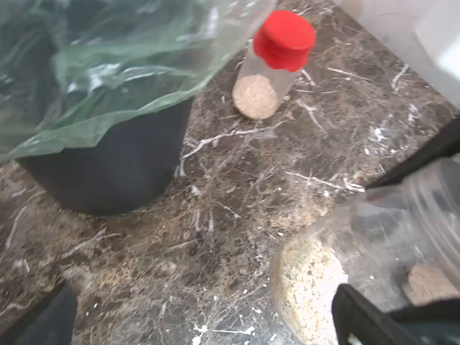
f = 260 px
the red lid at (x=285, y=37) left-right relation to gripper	right
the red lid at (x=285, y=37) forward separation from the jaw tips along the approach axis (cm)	25.1
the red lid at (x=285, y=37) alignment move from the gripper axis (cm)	9.1 to the right, 6.5 up
